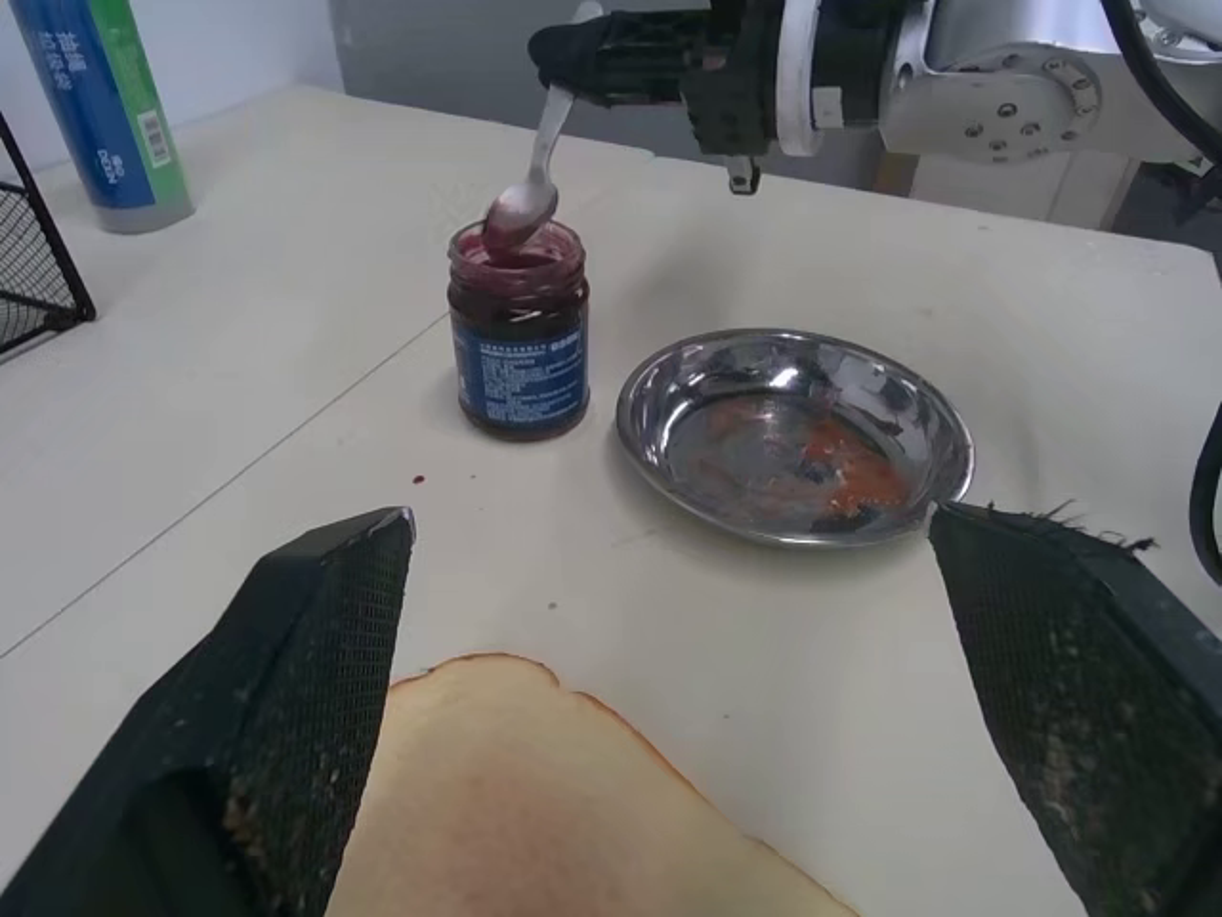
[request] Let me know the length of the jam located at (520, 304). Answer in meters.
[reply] 0.078 meters
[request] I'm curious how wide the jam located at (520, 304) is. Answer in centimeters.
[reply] 5.3 centimeters
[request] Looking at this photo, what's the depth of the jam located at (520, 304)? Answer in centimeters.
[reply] 28.1 centimeters
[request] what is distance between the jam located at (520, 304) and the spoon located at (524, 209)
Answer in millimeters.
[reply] 37 millimeters
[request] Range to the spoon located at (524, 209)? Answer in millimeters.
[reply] 284 millimeters
